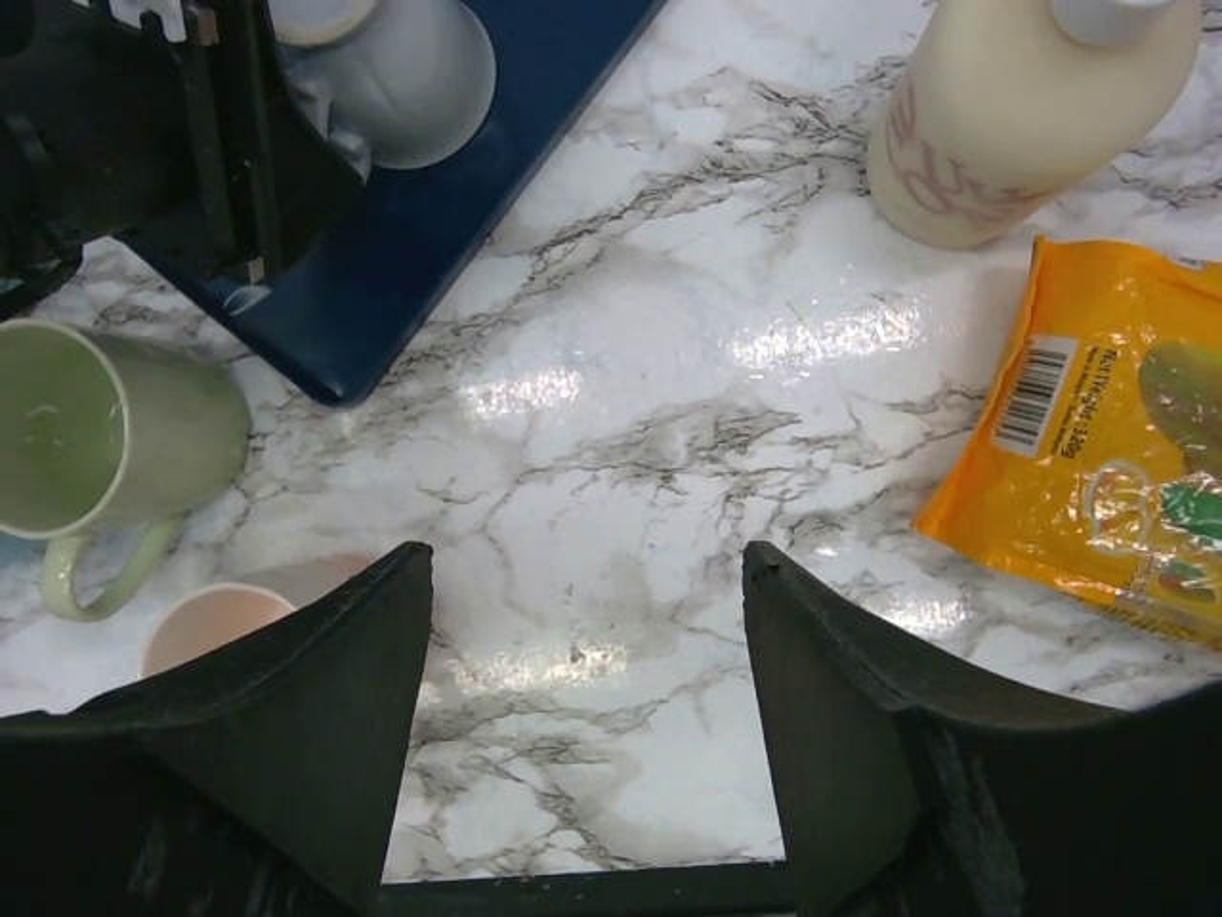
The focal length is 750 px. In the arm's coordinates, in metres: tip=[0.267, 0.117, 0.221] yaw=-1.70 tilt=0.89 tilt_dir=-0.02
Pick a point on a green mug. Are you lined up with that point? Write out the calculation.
Green mug: pixel (96, 434)
Going straight down, the gripper lands at: (663, 506)
Gap right in the picture ≈ -0.274 m
Gap up in the picture ≈ 0.039 m
Picture right, in the arm's axes = (cos(yaw), sin(yaw)) = (cos(-1.70), sin(-1.70)) = (-0.129, -0.992)
Picture up, in the arm's axes = (-sin(yaw), cos(yaw)) = (0.992, -0.129)
Move = gap right · picture right + gap up · picture up = -0.274 · (-0.129, -0.992) + 0.039 · (0.992, -0.129) = (0.074, 0.267) m
New position = tip + move = (0.267, 0.117) + (0.074, 0.267) = (0.341, 0.384) m
Length of the move = √(0.074² + 0.267²) = 0.277 m
Lined up (within 0.02 m)? 0.277 ≥ 0.02, so no
